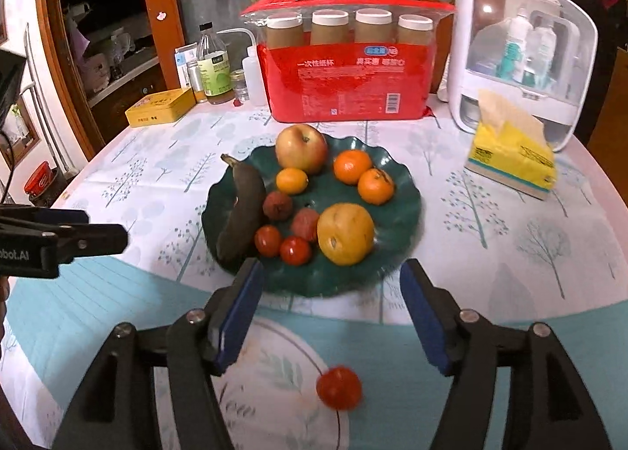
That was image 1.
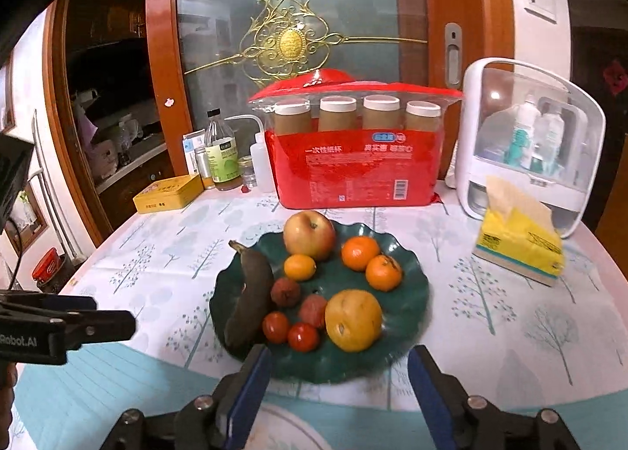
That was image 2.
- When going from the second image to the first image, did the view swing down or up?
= down
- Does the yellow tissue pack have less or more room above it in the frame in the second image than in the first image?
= more
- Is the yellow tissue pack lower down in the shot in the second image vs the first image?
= yes
